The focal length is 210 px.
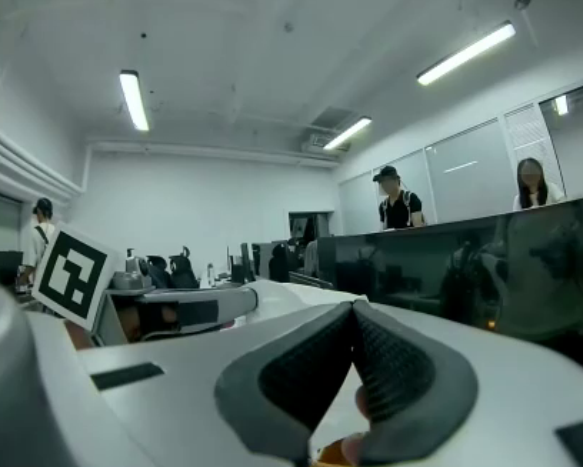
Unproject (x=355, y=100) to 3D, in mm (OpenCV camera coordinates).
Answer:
(1023, -2346, 3219)

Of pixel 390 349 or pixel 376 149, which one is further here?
pixel 376 149

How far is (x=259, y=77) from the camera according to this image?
2.68 metres

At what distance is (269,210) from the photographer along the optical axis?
4.42 metres

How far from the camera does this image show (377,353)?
0.09 meters

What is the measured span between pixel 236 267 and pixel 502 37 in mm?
3854

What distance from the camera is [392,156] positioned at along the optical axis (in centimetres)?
313.9

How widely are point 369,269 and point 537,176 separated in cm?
161.8

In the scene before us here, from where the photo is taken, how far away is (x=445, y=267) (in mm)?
320

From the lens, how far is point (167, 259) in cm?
384.4

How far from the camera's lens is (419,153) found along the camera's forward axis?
2661mm

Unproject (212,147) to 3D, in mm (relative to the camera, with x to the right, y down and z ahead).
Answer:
(-1505, -1495, 3803)

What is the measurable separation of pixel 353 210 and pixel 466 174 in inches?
95.98

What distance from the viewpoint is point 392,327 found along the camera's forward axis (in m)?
0.08

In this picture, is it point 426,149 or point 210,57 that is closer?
point 210,57

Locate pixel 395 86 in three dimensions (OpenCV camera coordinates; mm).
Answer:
(1608, -2446, 2742)

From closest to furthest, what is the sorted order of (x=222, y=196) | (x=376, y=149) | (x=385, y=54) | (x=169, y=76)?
1. (x=385, y=54)
2. (x=169, y=76)
3. (x=376, y=149)
4. (x=222, y=196)

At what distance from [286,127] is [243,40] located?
7.009ft

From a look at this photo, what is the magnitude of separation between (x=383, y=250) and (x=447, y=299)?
182 mm

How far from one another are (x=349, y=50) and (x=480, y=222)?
302.4 centimetres

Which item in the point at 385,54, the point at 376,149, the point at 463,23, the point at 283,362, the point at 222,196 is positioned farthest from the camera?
the point at 222,196

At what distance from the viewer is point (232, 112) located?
3.30 metres

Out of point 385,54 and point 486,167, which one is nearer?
point 486,167
